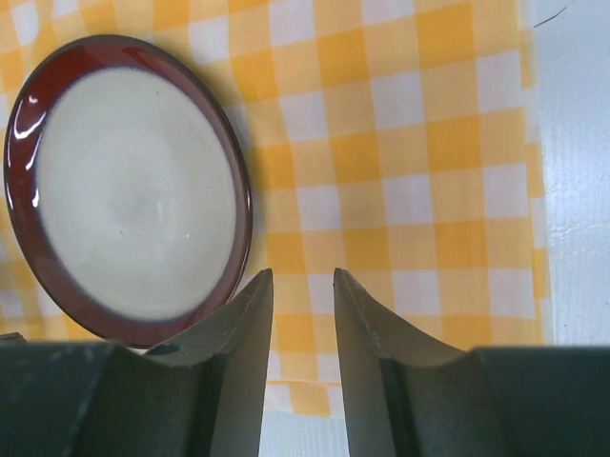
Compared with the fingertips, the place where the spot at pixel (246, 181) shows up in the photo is higher.
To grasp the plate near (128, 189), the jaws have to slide left.
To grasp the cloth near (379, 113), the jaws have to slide right.
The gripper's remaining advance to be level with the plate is 0.106 metres.
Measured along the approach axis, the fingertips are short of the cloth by 0.094 metres.
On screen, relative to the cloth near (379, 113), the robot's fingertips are lower.
